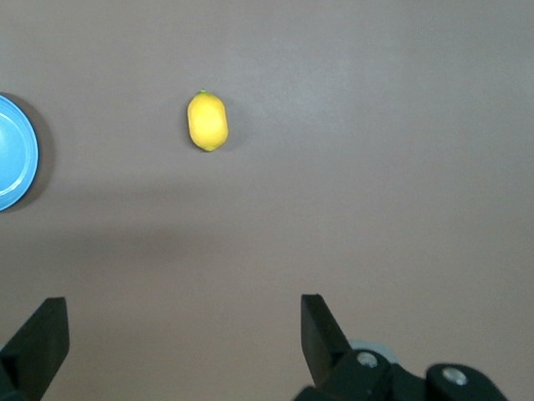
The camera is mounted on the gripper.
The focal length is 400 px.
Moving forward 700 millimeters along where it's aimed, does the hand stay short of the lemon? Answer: no
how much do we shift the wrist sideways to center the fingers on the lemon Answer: Approximately 9 millimeters right.
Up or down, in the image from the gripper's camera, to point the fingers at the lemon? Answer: It has to go up to point at the lemon.
